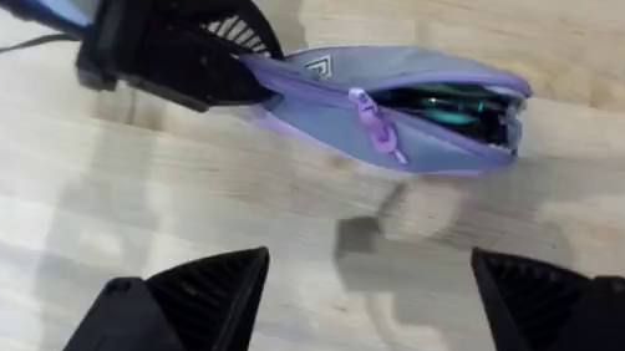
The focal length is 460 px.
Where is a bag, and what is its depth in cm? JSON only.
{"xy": [360, 92], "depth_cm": 29.5}
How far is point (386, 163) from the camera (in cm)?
34.5
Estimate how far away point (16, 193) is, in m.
0.44
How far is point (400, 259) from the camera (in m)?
0.40
